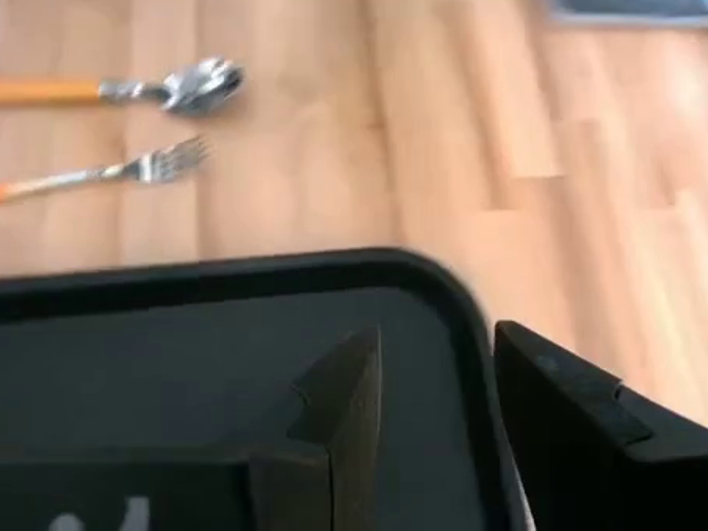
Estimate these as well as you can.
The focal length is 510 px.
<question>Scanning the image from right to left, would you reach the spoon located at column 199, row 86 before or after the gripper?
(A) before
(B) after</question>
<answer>(B)</answer>
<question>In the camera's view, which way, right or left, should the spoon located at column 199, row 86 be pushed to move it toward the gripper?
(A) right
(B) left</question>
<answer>(A)</answer>
